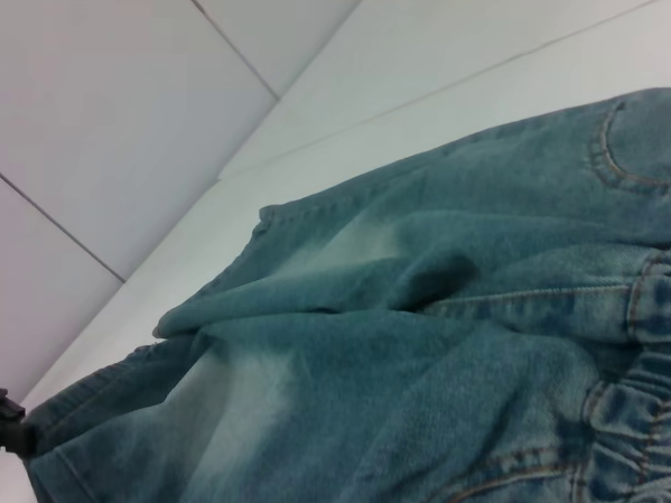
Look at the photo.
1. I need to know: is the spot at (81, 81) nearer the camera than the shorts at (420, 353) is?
no
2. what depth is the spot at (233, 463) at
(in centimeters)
About 36.2 centimeters.
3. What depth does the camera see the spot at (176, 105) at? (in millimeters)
It's roughly 993 millimeters from the lens.
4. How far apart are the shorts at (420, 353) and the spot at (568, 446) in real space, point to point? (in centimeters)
The distance is about 8.9 centimeters.
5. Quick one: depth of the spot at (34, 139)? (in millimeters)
Depth: 879 millimeters.
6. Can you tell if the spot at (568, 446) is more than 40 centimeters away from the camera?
no
